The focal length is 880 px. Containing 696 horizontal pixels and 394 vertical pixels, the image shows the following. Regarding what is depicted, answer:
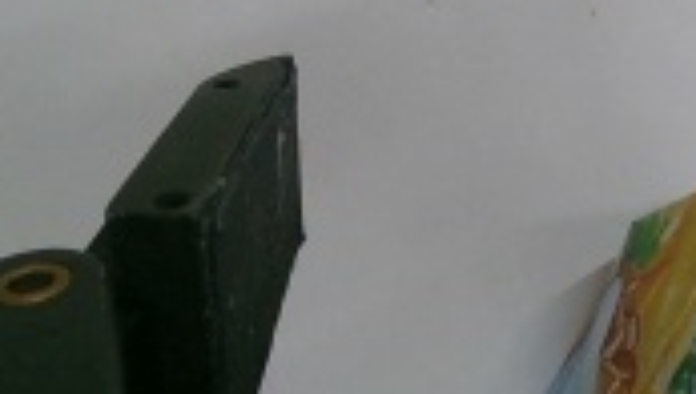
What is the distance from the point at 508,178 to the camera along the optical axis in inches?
8.75

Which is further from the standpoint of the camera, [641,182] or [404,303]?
[641,182]

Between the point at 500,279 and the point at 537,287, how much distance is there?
10mm

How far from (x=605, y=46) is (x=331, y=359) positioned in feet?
0.420

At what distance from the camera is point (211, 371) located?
7.9 centimetres

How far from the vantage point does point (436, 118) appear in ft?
0.731

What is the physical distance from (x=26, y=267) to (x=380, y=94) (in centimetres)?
15.1

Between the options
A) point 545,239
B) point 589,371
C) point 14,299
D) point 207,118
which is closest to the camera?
point 14,299

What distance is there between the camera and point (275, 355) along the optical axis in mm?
187

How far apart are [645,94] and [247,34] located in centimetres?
11.9

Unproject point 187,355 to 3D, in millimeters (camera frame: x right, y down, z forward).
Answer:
(-14, 14, 79)

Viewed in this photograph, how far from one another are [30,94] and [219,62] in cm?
4.2

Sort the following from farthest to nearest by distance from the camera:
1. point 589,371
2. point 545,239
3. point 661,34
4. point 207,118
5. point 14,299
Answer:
1. point 661,34
2. point 545,239
3. point 589,371
4. point 207,118
5. point 14,299

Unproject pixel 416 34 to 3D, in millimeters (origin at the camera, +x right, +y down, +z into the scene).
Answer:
(19, -44, 231)

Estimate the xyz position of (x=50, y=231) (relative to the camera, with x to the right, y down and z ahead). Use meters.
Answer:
(-0.059, 0.006, 0.183)

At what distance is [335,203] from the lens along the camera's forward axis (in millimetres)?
205

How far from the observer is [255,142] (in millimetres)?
91

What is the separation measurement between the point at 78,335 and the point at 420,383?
0.441 ft

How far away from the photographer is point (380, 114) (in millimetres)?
218

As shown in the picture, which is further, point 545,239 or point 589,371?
point 545,239

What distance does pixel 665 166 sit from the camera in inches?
9.51

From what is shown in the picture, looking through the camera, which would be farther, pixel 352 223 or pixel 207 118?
pixel 352 223

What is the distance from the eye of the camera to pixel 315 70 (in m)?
0.217
